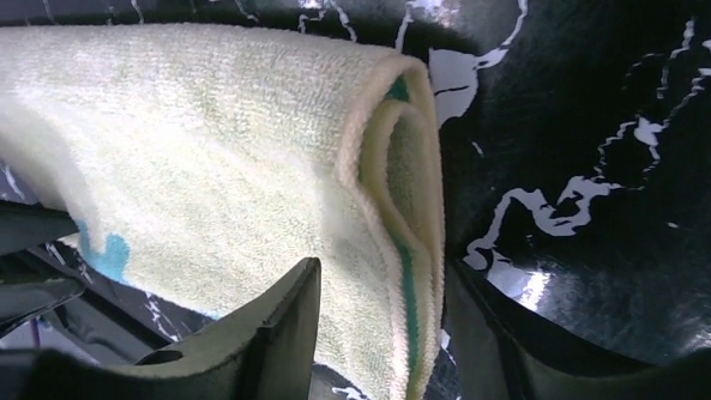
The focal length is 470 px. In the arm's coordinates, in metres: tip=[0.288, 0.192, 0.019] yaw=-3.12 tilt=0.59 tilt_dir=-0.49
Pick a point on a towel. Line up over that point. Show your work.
Towel: pixel (214, 155)
Spot straight below the gripper: (382, 268)
Gap right in the picture ≈ -0.053 m
Gap up in the picture ≈ 0.032 m
Picture right, in the arm's axes = (cos(yaw), sin(yaw)) = (cos(-3.12), sin(-3.12)) = (-1.000, -0.022)
Picture up, in the arm's axes = (-sin(yaw), cos(yaw)) = (0.022, -1.000)
Move = gap right × picture right + gap up × picture up = -0.053 × (-1.000, -0.022) + 0.032 × (0.022, -1.000) = (0.054, -0.031) m
Target = tip + move = (0.288, 0.192) + (0.054, -0.031) = (0.342, 0.161) m
Distance to move = √(0.054² + (-0.031)²) = 0.062 m
Lined up to begin with (within 0.02 m)? 0.062 ≥ 0.02, so no
